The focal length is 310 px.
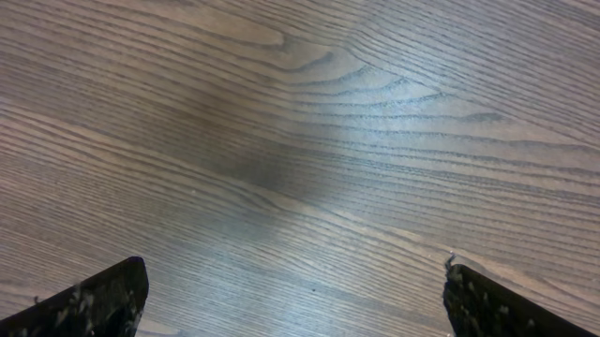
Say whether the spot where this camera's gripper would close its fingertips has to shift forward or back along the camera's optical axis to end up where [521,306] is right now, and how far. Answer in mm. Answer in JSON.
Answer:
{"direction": "back", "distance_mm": 28}

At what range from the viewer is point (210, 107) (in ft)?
0.811

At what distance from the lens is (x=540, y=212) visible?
26.4 centimetres

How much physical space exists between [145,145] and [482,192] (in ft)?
0.948

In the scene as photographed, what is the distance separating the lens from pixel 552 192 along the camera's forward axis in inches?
10.24

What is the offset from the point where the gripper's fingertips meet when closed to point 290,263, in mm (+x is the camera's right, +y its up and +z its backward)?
(-9, -52, -180)

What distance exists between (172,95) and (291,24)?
0.362ft

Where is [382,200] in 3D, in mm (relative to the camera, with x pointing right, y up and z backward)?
(70, -27, -263)

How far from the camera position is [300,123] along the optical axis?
0.250 metres

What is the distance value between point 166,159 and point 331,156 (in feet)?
0.456

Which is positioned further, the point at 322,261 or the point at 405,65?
the point at 322,261

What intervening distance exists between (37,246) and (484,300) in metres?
0.349

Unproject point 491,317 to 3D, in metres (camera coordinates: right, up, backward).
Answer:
(0.047, -0.036, -0.074)

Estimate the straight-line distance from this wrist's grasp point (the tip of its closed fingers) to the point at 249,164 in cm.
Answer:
17.1

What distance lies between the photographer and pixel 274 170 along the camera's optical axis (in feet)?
0.846

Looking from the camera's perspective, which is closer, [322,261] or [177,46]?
[177,46]

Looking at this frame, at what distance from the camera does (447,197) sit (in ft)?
0.859

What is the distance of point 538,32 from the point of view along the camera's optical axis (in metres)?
0.234

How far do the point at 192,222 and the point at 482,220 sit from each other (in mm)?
255

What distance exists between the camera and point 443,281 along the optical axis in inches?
10.96

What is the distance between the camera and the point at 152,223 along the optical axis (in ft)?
0.881

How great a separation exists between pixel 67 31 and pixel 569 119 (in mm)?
409

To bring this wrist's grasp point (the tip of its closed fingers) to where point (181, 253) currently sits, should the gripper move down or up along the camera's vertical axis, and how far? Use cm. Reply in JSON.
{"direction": "down", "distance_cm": 4.2}

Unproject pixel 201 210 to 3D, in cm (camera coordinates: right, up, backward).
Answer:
(-8.7, -3.6, -26.6)

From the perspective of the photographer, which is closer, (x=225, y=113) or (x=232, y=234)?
(x=225, y=113)
